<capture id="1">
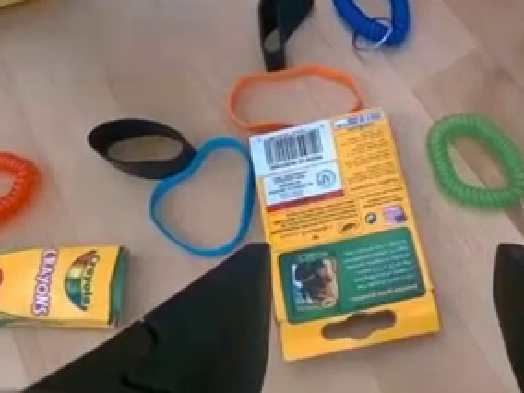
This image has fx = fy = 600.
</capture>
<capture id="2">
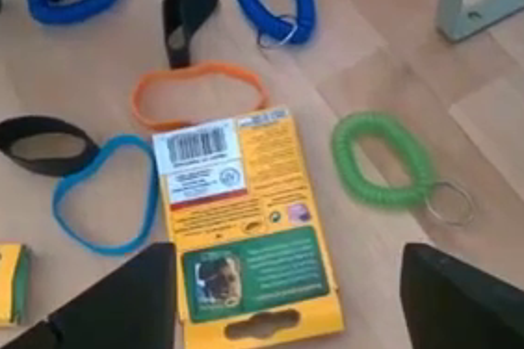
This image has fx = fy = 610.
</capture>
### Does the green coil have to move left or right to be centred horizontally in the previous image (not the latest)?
Left

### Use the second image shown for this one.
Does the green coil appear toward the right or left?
Right

